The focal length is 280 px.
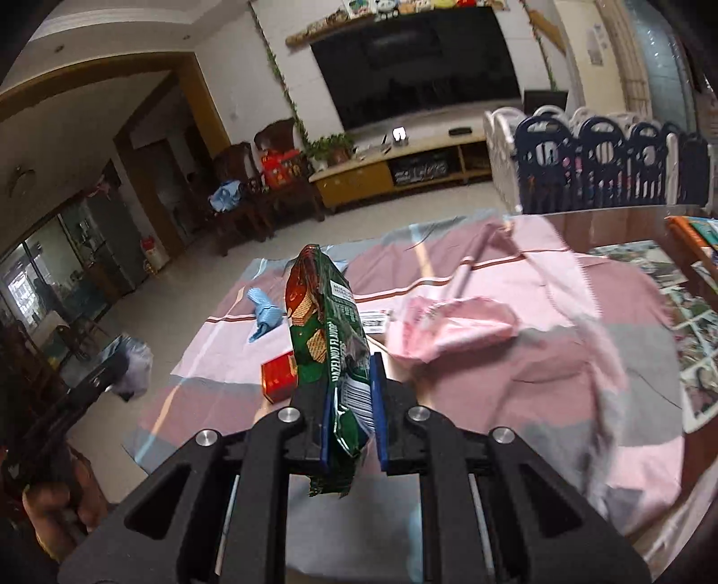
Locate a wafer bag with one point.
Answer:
(328, 333)

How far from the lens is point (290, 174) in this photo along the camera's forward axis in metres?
2.167

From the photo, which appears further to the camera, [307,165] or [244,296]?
[307,165]

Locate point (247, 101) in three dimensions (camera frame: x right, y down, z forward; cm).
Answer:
(-111.1, -194.6, 218.0)

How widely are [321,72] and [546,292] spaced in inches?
101.52

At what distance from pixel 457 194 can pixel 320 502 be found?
6.771 feet

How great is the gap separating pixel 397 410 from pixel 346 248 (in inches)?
19.79

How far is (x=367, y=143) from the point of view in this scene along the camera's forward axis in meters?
2.252

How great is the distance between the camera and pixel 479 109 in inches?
71.65

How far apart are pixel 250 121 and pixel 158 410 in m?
2.880

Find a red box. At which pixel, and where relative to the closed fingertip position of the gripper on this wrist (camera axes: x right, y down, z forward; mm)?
(279,375), offset (-93, 66, 188)

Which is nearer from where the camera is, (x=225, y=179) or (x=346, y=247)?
(x=346, y=247)

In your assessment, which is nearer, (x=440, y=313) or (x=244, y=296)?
(x=440, y=313)

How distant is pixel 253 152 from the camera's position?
2.526m

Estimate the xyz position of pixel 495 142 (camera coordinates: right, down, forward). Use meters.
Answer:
(0.828, -0.882, 1.309)

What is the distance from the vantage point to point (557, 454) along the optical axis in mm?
144

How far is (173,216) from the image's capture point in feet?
12.178

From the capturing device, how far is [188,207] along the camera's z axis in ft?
13.066

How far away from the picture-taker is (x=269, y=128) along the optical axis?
7.541ft
